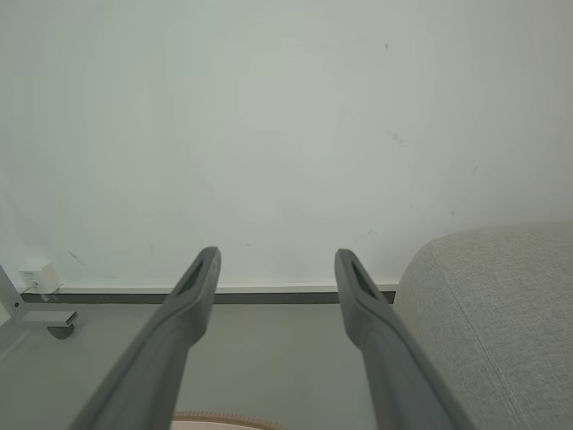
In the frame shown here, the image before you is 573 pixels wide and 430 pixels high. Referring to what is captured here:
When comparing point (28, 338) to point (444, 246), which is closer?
point (444, 246)

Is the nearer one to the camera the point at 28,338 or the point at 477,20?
the point at 477,20

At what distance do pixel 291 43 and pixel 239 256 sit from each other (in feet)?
1.618

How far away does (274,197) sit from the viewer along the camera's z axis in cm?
68.4

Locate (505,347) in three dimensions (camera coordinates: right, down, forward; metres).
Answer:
(0.198, 0.119, 0.251)

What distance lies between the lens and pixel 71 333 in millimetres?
794

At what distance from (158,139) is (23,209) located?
1.639 feet

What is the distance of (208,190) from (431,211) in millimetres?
510

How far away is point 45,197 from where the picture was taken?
0.768m

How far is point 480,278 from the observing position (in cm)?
32.8

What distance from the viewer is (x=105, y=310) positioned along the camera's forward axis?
876 millimetres

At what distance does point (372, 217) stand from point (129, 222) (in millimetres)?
622

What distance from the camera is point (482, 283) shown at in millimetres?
319

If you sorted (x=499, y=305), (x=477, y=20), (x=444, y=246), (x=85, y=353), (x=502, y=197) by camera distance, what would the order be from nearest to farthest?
1. (x=499, y=305)
2. (x=444, y=246)
3. (x=477, y=20)
4. (x=502, y=197)
5. (x=85, y=353)

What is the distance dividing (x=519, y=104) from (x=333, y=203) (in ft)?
1.273

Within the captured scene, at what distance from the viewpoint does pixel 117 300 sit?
885mm

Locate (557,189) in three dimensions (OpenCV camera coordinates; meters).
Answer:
(0.559, -0.053, 0.595)

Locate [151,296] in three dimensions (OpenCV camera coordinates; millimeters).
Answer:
(-414, 249, 865)

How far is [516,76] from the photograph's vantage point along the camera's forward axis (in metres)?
0.523

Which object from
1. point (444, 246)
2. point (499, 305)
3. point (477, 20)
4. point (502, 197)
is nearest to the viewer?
point (499, 305)

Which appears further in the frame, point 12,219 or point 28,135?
point 12,219

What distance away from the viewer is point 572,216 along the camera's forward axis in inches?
23.99

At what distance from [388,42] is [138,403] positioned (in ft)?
2.032
